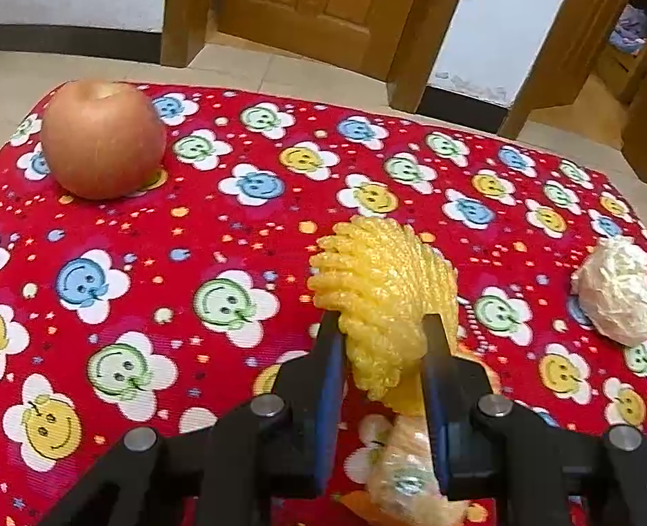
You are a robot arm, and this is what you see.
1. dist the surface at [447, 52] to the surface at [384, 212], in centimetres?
Approx. 129.8 cm
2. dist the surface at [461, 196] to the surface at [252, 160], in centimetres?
Approx. 14.8 cm
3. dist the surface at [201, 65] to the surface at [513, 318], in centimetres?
Approx. 152.3 cm
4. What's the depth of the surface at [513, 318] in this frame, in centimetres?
Approx. 22.4 cm
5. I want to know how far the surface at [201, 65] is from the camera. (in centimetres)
Approx. 141.7 cm
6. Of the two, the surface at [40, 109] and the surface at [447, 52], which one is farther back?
The surface at [447, 52]
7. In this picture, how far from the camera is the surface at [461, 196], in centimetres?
Approx. 28.8 cm
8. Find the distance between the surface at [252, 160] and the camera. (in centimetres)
Approx. 27.0 cm
